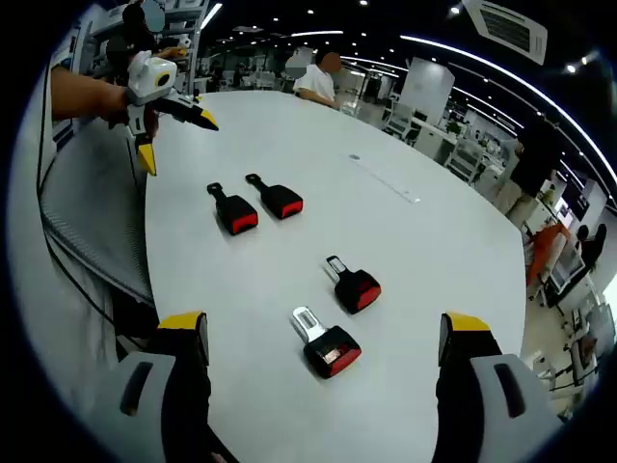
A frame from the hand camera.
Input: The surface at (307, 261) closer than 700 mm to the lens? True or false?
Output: True.
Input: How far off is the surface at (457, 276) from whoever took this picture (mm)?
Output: 337 mm.
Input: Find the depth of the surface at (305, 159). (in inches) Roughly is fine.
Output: 23 in.
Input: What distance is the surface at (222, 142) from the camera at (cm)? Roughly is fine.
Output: 60 cm.
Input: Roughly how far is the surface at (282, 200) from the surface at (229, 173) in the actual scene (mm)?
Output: 201 mm.
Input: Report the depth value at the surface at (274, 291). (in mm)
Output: 258 mm.
